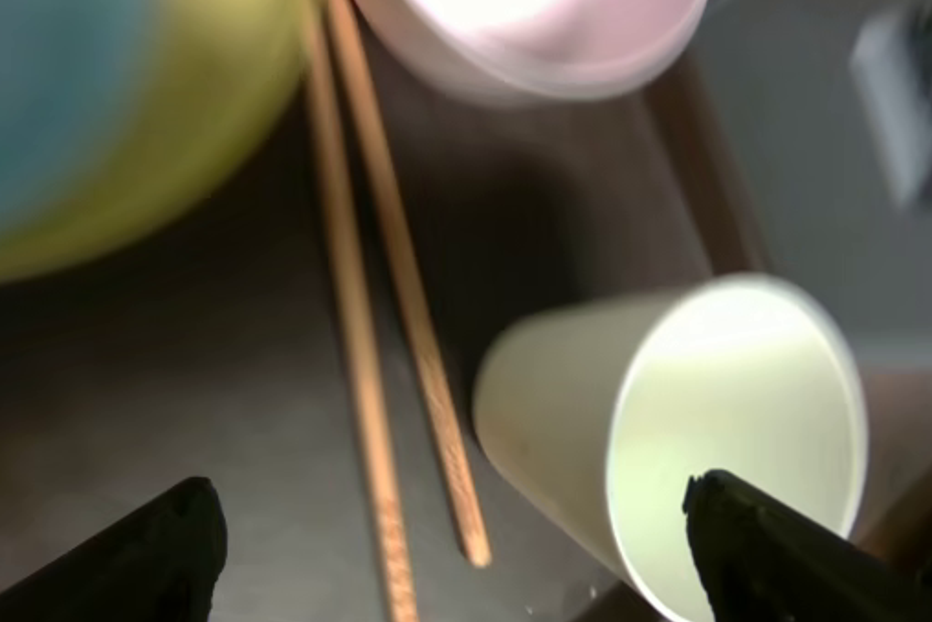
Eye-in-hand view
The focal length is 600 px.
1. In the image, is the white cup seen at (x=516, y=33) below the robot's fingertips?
No
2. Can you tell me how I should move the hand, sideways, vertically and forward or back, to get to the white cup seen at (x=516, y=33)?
Right: 0.9 in, up: 2.5 in, forward: 5.7 in
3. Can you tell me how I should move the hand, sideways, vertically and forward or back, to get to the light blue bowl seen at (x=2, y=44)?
Left: 4.3 in, up: 2.5 in, forward: 3.3 in
